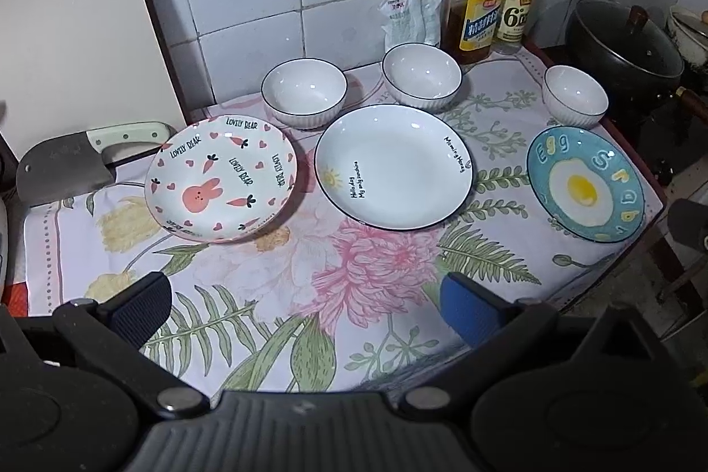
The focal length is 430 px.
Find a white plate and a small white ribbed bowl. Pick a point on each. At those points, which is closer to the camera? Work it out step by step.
White plate: at (392, 166), depth ≈ 55.6 cm
Small white ribbed bowl: at (304, 92), depth ≈ 62.7 cm
Depths: 55.6 < 62.7
Closer: white plate
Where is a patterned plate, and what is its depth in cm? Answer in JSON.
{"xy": [585, 181], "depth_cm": 51.6}
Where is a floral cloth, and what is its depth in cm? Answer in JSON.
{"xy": [326, 302], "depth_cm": 45.6}
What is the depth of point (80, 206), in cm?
54.5
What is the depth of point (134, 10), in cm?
45.5
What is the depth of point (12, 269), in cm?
49.0
